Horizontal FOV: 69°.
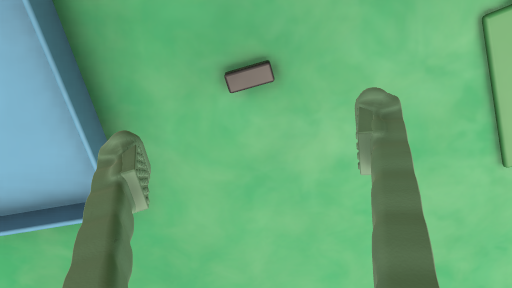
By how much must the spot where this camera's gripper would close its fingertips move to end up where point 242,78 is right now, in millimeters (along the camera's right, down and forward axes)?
(-6, -38, 72)

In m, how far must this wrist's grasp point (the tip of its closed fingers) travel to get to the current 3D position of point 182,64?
0.10

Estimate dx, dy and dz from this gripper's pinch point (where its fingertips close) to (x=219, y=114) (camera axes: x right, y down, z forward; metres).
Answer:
(-0.023, -0.016, 0.092)

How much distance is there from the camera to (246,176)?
28.7 cm

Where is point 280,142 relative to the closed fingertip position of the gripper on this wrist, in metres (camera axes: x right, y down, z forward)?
(0.021, 0.004, 0.102)

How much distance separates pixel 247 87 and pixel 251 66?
0.046 feet

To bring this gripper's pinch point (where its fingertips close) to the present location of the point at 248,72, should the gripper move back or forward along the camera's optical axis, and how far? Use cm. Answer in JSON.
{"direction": "forward", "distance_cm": 7.0}

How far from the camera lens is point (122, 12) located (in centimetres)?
23.5

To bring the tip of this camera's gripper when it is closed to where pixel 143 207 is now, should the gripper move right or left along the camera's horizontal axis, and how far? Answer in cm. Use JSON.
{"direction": "left", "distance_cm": 4.1}

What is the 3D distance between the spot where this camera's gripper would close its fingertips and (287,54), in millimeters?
95

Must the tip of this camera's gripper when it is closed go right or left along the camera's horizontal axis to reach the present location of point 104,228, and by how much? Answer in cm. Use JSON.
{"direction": "left", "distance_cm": 4.1}

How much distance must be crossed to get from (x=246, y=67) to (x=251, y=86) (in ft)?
0.04

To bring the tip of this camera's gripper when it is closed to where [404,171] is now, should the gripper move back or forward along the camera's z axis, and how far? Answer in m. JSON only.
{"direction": "back", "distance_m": 0.066}

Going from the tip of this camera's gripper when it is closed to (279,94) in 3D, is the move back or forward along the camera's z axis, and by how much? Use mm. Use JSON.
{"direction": "forward", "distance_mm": 86}

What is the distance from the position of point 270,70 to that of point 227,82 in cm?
3.0

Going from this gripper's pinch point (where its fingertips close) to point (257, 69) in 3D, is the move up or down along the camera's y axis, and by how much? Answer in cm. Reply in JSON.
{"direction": "up", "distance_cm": 4.4}

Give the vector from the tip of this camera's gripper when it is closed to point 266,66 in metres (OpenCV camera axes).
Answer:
(0.010, -0.046, 0.068)

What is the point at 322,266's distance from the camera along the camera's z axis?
32.7cm

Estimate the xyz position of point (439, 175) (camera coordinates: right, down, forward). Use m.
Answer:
(0.143, 0.025, 0.289)

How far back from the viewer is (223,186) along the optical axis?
29.1 cm
